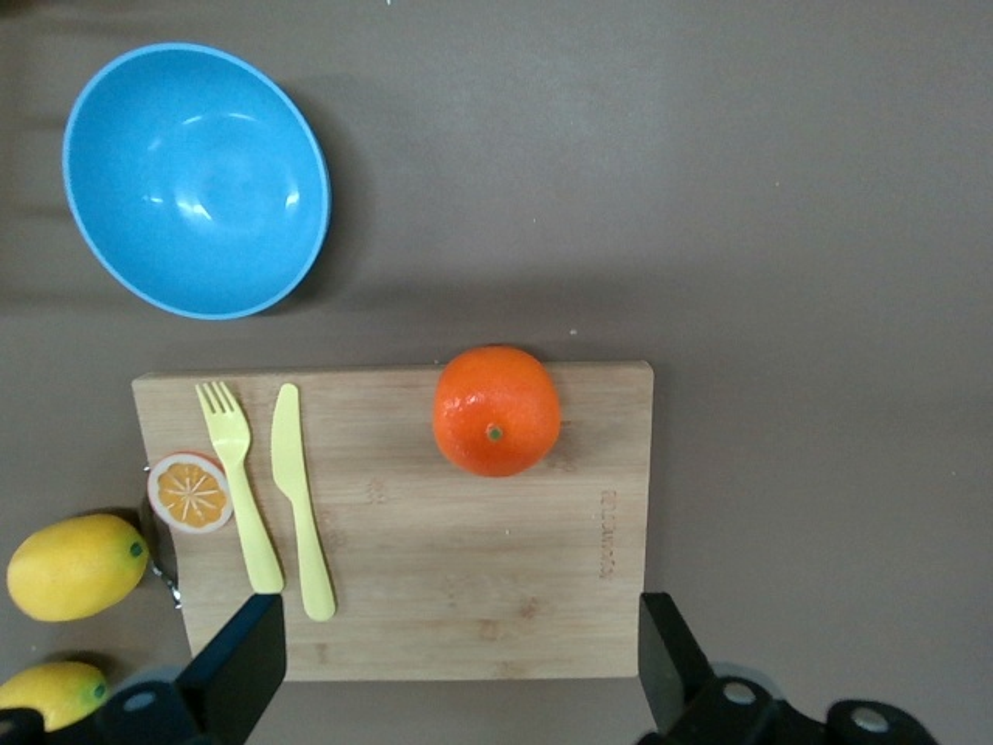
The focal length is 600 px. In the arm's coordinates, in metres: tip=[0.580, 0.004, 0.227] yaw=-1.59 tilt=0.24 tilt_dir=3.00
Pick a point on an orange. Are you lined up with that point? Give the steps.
Orange: at (498, 415)
Going straight down, the gripper lands at: (489, 396)
Gap right in the image ≈ 0.004 m
Gap up in the image ≈ -0.011 m
Image right, in the arm's axes = (cos(yaw), sin(yaw)) = (cos(-1.59), sin(-1.59)) = (-0.019, -1.000)
Image up, in the arm's axes = (-sin(yaw), cos(yaw)) = (1.000, -0.019)
Move = gap right × image right + gap up × image up = 0.004 × (-0.019, -1.000) + (-0.011) × (1.000, -0.019) = (-0.011, -0.004) m
Goal = tip + move = (0.580, 0.004) + (-0.011, -0.004) = (0.569, 0.000) m
Distance to move = √((-0.011)² + (-0.004)²) = 0.012 m
Lined up (within 0.02 m)? 0.012 < 0.02, so yes
